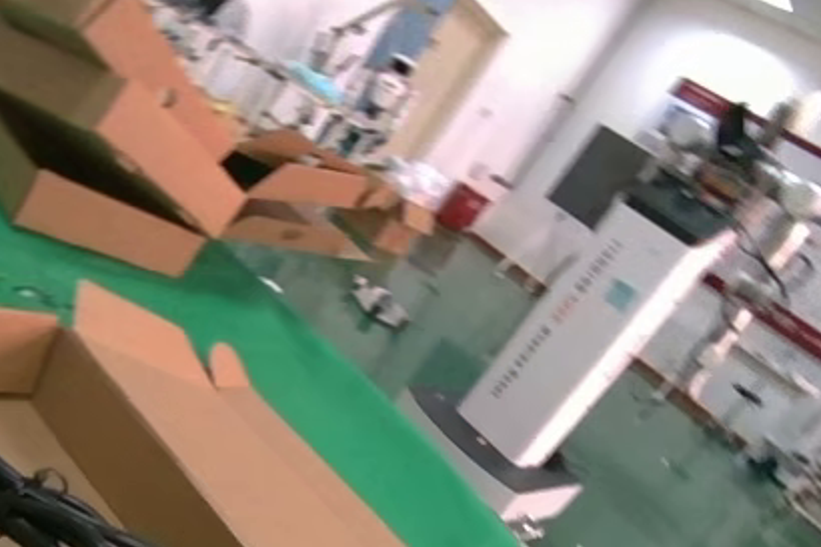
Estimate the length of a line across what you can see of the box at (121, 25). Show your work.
Physical size ≈ 5.8 cm
Endpoints: (96, 63), (139, 0)
Size in the image = sqrt((139 - 96)^2 + (63 - 0)^2) = 76 px
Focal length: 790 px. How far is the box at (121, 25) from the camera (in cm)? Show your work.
Distance = focal length * physical size / size in the image = 790 * 5.8 / 76 = 60.3 cm
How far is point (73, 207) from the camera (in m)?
0.675
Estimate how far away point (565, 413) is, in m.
2.478
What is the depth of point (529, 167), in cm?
712.0
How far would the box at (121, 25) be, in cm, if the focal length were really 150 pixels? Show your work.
Distance = focal length * physical size / size in the image = 150 * 5.8 / 76 = 11.4 cm
